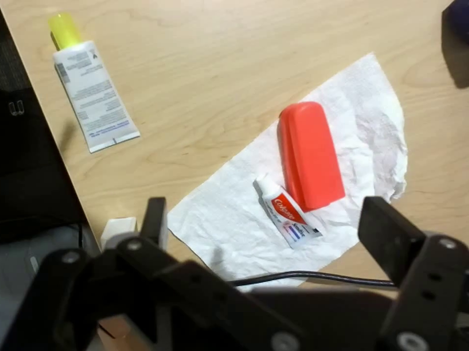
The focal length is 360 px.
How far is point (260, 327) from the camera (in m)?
0.073
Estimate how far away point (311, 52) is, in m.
0.366
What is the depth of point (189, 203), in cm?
39.1
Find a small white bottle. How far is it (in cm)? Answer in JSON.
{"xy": [108, 127], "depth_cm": 35.3}
